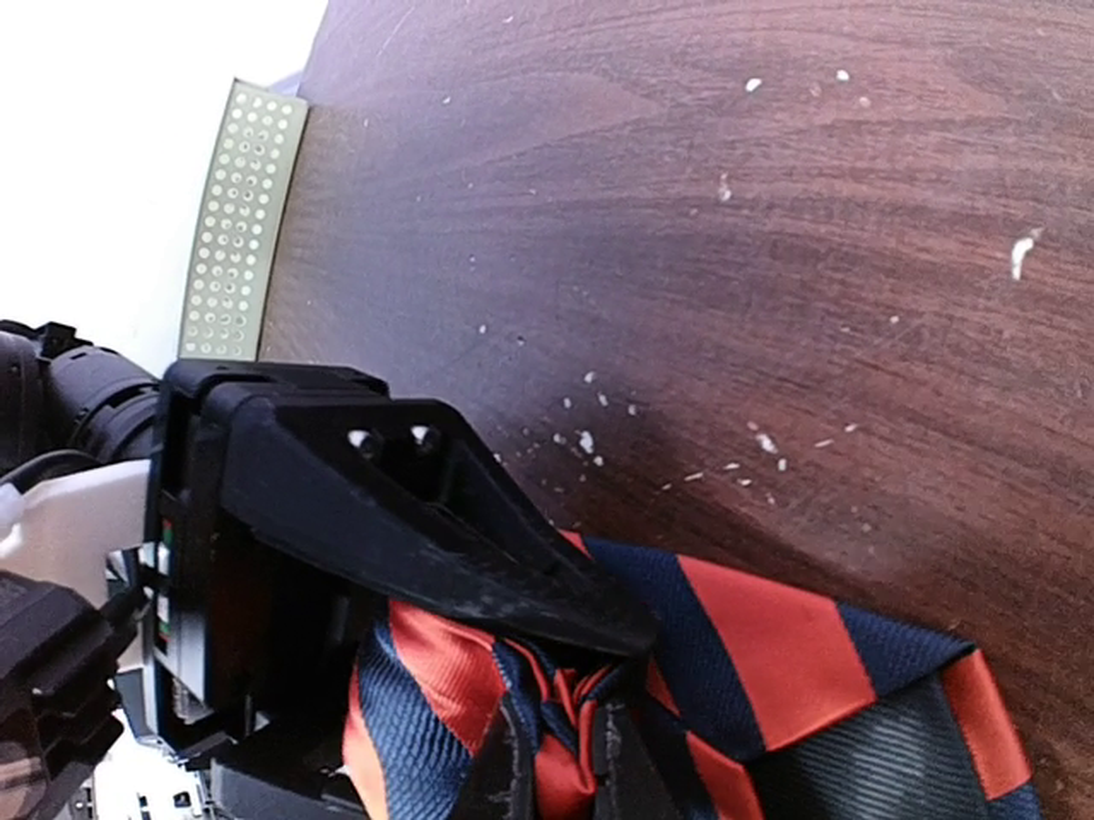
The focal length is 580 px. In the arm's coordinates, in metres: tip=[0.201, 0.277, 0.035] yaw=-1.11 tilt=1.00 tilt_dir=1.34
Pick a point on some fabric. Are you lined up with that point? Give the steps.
Fabric: at (783, 701)
Spot straight below the gripper: (649, 688)
Gap right in the image ≈ 0.029 m
Gap up in the image ≈ 0.002 m
Image right, in the arm's axes = (cos(yaw), sin(yaw)) = (cos(-1.11), sin(-1.11)) = (0.445, -0.896)
Image up, in the arm's axes = (-sin(yaw), cos(yaw)) = (0.896, 0.445)
Move = gap right * image right + gap up * image up = 0.029 * (0.445, -0.896) + 0.002 * (0.896, 0.445) = (0.015, -0.025) m
Target = tip + move = (0.201, 0.277) + (0.015, -0.025) = (0.216, 0.252) m
Length of the move = sqrt(0.015^2 + (-0.025)^2) = 0.029 m
Lined up (within 0.02 m)? 0.029 >= 0.02, so no
